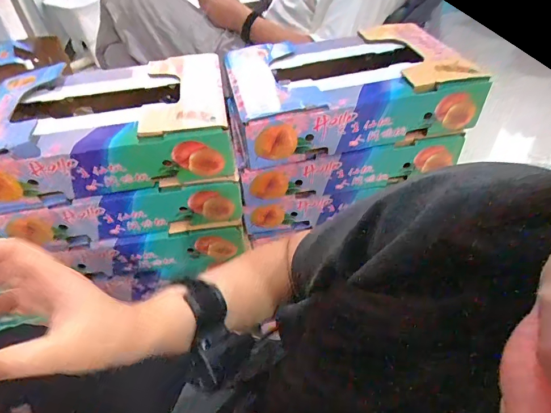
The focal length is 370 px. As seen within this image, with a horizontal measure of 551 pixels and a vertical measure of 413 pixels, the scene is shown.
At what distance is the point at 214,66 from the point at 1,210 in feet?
1.38

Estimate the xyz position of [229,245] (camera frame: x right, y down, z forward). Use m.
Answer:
(-0.089, 0.077, 0.728)

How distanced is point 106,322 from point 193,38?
84.4 centimetres

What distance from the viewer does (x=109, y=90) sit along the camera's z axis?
2.185 feet

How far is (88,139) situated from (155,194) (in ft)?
0.42

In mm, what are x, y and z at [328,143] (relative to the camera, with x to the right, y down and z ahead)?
(88, -103, 616)

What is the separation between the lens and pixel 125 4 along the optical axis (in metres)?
0.94

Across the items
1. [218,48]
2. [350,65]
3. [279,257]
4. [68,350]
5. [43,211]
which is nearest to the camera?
[68,350]

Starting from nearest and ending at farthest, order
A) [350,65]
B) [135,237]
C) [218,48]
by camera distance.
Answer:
1. [135,237]
2. [350,65]
3. [218,48]

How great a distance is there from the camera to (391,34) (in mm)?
798

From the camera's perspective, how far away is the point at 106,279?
0.74 meters

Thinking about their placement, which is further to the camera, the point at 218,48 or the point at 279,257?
the point at 218,48

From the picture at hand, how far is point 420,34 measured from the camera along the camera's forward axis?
0.75 metres

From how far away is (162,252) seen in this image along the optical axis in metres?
0.71

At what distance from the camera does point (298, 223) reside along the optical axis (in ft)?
2.57

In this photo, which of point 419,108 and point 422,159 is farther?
point 422,159

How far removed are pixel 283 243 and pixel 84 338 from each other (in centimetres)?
23.0

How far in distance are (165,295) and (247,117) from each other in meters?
0.32

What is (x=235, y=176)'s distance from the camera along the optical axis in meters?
0.63

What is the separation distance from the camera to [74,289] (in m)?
0.28

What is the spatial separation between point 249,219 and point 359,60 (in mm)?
386

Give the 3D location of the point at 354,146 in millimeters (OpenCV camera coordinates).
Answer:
(134, -101, 633)

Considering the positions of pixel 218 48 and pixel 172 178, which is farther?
pixel 218 48
